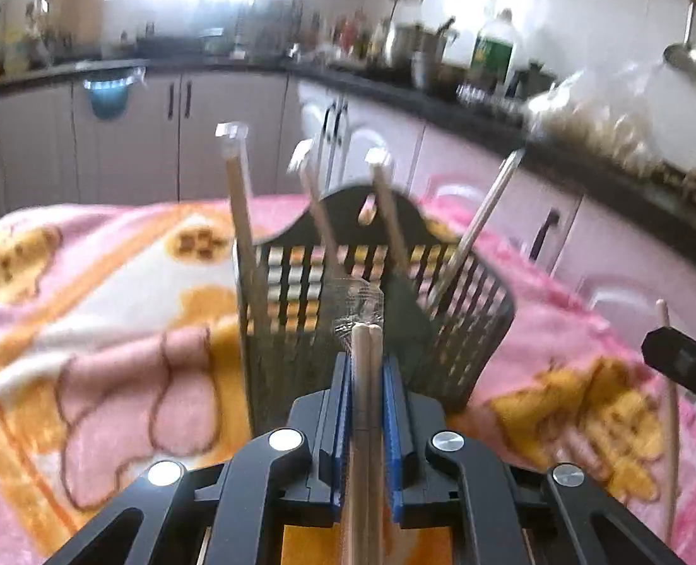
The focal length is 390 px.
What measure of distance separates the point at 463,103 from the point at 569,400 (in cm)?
65.1

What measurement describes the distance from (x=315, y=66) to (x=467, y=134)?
78.3 centimetres

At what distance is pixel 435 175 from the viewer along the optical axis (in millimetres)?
774

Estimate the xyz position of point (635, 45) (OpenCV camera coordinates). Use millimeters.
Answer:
(784, -652, 701)

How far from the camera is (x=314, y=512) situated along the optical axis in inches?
2.55

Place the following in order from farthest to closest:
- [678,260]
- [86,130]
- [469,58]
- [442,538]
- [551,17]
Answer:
[469,58] > [86,130] > [551,17] > [678,260] > [442,538]

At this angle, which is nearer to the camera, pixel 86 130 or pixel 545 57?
pixel 545 57

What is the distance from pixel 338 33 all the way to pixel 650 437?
1.931 m

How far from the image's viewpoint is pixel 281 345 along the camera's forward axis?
203mm

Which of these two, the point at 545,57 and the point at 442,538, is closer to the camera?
the point at 442,538

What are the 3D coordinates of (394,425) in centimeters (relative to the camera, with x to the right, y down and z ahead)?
(1.0, 3.2, 8.4)

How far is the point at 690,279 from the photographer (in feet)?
1.165

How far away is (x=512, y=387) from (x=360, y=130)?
33.21 inches

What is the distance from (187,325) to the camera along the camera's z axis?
1.097 ft

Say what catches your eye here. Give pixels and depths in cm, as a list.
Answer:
- black slotted utensil basket [302,360]: 21.4 cm
- pink blanket [50,325]: 29.1 cm

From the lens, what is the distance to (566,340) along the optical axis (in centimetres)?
40.1

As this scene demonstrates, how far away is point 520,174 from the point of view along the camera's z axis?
1.918 feet

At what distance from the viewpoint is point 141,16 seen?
1.313 metres
